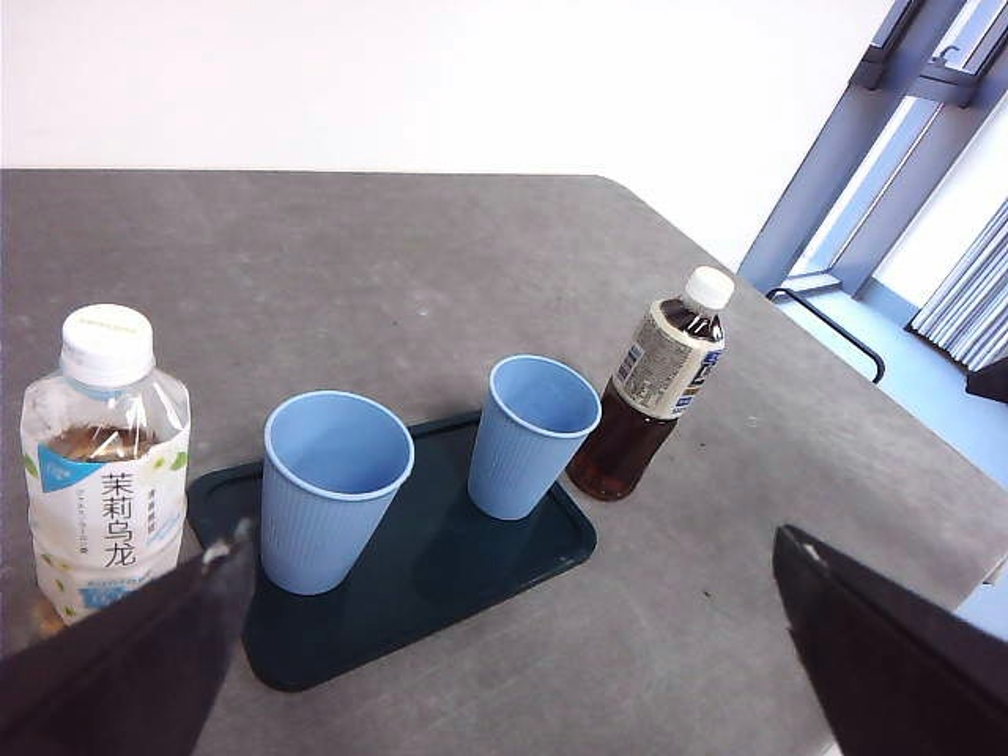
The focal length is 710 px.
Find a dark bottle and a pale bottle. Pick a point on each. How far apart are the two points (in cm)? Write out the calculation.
Dark bottle: pixel (654, 396), depth ≈ 54.8 cm
Pale bottle: pixel (103, 457), depth ≈ 27.7 cm
Gap in the image plane ≈ 26.6 cm
Depth gap = 54.8 - 27.7 = 27.1 cm
Distance = √(gap in the image plane² + depth gap²) = √(26.6² + 27.1²) = 38.0 cm
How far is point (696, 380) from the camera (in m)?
0.540
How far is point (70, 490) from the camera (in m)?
0.282
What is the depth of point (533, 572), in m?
0.520
